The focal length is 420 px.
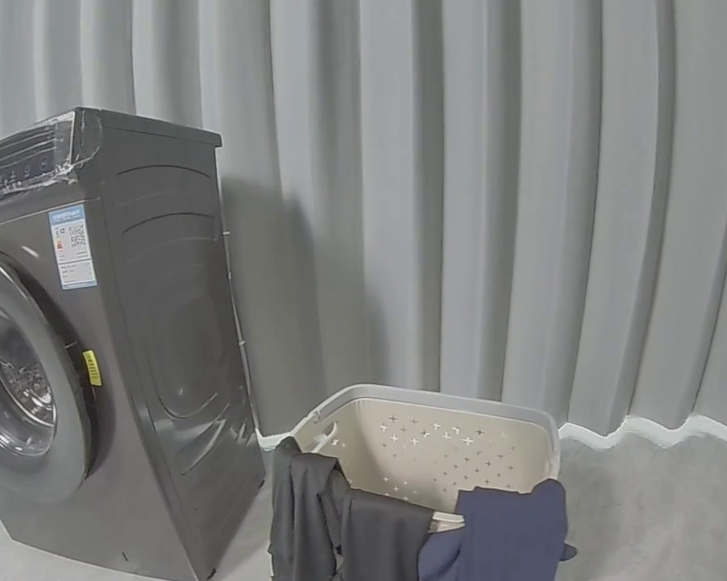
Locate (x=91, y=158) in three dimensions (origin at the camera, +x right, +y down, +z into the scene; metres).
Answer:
(-0.365, -0.190, 0.523)

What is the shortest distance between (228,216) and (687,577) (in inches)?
52.04

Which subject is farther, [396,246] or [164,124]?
[396,246]

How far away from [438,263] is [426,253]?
5.7 cm

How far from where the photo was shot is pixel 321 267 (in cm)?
106.7

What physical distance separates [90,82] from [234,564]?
50.60 inches

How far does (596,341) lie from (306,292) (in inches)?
31.54

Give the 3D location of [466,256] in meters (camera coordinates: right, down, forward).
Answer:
(0.254, -0.089, 1.042)

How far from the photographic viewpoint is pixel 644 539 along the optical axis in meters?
0.675

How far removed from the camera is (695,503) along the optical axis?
74.8cm

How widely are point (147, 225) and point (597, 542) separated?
105.4 cm

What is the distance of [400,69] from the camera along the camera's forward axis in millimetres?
952

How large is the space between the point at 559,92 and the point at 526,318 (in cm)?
58.0

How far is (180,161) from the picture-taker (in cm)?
75.1

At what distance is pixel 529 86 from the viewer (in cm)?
96.8

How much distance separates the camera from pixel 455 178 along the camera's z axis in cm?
102.9

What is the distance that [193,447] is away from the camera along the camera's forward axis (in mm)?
723

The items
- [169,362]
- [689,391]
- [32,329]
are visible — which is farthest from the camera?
[689,391]

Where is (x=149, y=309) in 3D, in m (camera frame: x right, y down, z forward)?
(-0.342, 0.020, 0.647)

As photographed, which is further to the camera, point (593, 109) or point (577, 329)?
point (577, 329)

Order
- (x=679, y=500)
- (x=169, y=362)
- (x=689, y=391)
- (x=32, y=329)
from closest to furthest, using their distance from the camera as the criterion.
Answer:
(x=32, y=329) → (x=169, y=362) → (x=679, y=500) → (x=689, y=391)

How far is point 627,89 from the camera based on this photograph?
2.948 feet

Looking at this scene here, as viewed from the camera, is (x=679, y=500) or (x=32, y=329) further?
(x=679, y=500)
